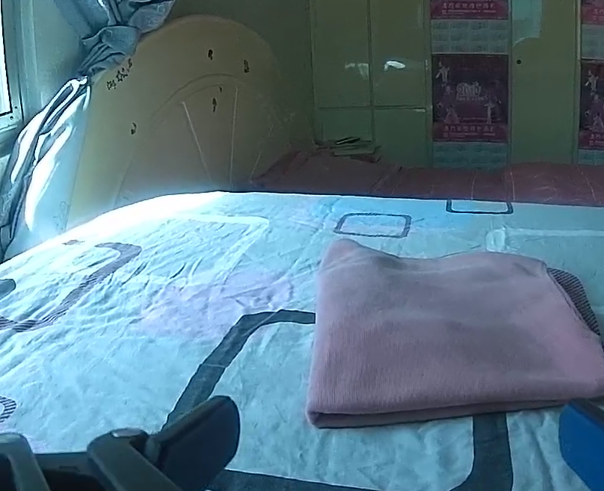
(1) What's the distance to the spot at [289, 169] from the camera position in m? Just the number.
Solution: 2.244
(2) Answer this for the image: the spot at [244, 223] closer to the camera than the spot at [224, 338]?
Solution: No.
(3) Depth of the spot at [134, 480] from the viewer in m? Just the number.
Solution: 0.082
(4) The spot at [77, 69] or the spot at [40, 266]: which one is nearer the camera?
Solution: spot at [40, 266]
(5) In three-dimensional space, how far apart are the spot at [134, 480] and the spot at [289, 169] in m? Just the number.
Solution: 2.190
(6) What's the z-distance of the spot at [603, 249] from the camera in m? Just the number.
Solution: 0.666
